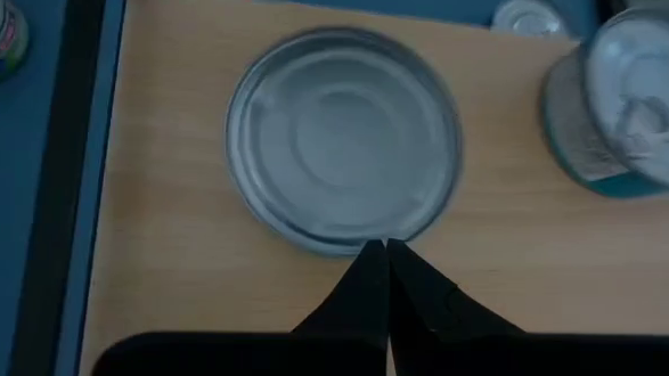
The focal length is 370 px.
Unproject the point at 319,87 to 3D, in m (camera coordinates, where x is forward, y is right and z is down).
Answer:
(0.156, -0.006, -0.042)

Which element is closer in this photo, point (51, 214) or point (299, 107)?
point (51, 214)

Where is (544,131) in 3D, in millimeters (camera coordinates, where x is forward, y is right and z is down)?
(184, 106, -29)

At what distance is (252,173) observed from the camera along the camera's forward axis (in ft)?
0.483

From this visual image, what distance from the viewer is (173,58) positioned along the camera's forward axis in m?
0.165

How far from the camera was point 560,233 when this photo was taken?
17.6 centimetres

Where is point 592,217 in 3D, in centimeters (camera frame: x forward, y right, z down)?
(18.0, 12.9, 1.5)

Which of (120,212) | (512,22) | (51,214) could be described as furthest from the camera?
(512,22)

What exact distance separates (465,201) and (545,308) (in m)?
0.062

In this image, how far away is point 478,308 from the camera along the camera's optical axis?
0.065 meters

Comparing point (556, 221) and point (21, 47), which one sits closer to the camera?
point (556, 221)

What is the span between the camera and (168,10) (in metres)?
0.170

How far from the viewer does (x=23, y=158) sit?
0.286m

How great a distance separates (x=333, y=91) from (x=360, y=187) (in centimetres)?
4.2

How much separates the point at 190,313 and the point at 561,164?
183 mm

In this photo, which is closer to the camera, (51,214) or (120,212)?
(51,214)

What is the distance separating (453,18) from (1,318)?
0.447 m

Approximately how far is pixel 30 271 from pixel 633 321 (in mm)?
247

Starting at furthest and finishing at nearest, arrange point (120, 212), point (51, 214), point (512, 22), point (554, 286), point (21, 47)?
1. point (512, 22)
2. point (21, 47)
3. point (554, 286)
4. point (120, 212)
5. point (51, 214)

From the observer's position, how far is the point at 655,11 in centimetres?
16.9

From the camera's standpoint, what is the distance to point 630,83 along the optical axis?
0.161 metres

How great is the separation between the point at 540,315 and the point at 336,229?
0.105m

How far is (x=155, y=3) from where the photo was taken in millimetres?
170
